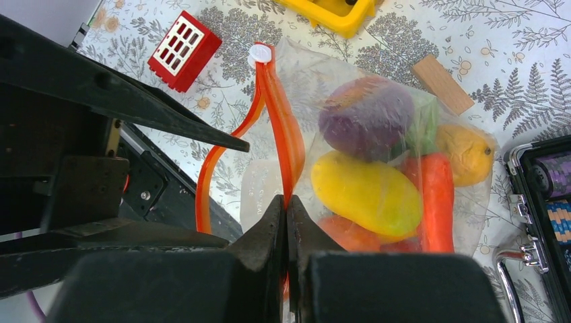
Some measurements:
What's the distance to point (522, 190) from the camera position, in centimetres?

27.4 cm

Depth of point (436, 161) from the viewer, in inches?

9.4 in

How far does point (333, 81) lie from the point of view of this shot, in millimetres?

368 mm

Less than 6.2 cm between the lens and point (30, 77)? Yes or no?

no

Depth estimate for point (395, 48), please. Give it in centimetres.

35.5 cm

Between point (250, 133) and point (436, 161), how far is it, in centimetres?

24.5 cm

